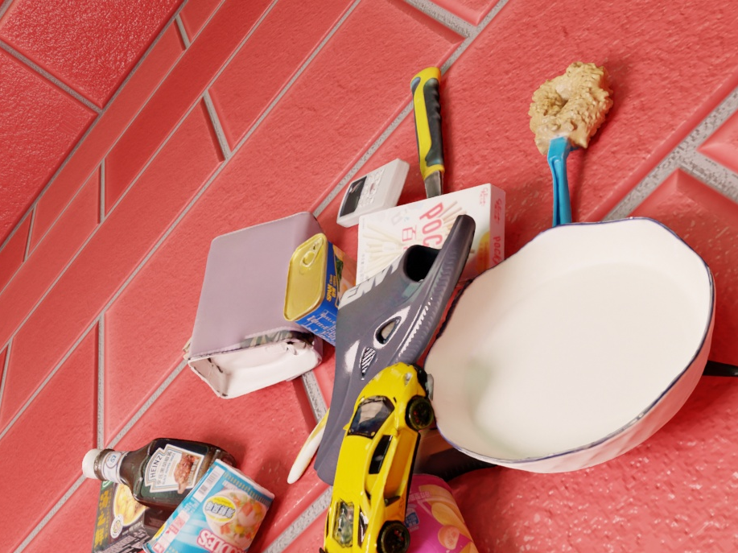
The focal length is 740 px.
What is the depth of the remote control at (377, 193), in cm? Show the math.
Opposite edges: (336, 223), (408, 164)
Physical size parallel to the image plane ~ 10.6 cm
Size in the image = sqrt((408 - 336)**2 + (223 - 164)**2) = 93 px
Depth = focal length * physical size / size in the image = 740 * 10.6 / 93 = 84.3 cm
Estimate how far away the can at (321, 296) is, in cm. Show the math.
Opposite edges: (324, 233), (300, 326)
Physical size parallel to the image plane ~ 10.0 cm
Size in the image = sqrt((324 - 300)**2 + (326 - 233)**2) = 96 px
Depth = focal length * physical size / size in the image = 740 * 10.0 / 96 = 77.1 cm
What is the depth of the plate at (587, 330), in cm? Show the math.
Opposite edges: (427, 356), (709, 356)
Physical size parallel to the image plane ~ 19.4 cm
Size in the image = 709 - 427 = 282 px
Depth = focal length * physical size / size in the image = 740 * 19.4 / 282 = 50.9 cm
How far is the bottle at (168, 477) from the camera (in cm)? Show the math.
Opposite edges: (81, 465), (235, 465)
Physical size parallel to the image plane ~ 17.6 cm
Size in the image = 235 - 81 = 154 px
Depth = focal length * physical size / size in the image = 740 * 17.6 / 154 = 84.6 cm
